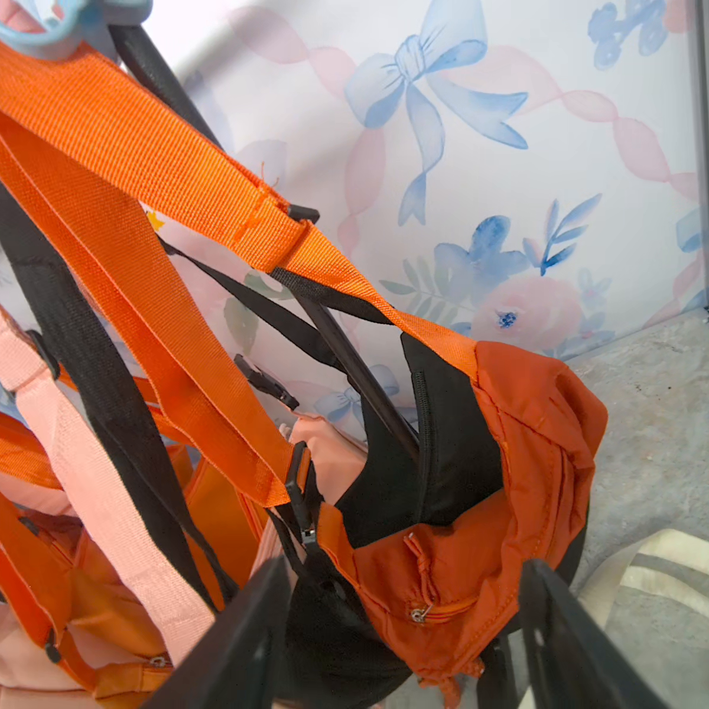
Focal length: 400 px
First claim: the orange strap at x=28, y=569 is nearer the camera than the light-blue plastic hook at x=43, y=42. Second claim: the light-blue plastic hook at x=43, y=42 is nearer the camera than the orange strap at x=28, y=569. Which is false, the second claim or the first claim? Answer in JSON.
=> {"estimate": "the first claim"}
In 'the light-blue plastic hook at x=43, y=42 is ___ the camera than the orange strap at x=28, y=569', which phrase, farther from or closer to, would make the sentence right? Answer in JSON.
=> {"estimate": "closer to"}
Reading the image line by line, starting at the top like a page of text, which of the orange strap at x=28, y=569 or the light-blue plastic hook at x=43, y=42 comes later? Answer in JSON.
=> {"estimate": "the orange strap"}
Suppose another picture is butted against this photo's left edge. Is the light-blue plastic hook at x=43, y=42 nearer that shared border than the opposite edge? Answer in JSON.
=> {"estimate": "yes"}
